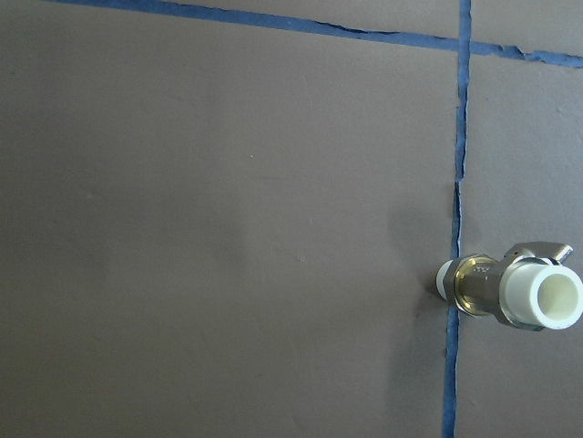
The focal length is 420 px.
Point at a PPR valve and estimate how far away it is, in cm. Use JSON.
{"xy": [531, 292], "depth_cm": 21.3}
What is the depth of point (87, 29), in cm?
29.2
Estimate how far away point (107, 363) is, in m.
0.279
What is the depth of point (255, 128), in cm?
30.1
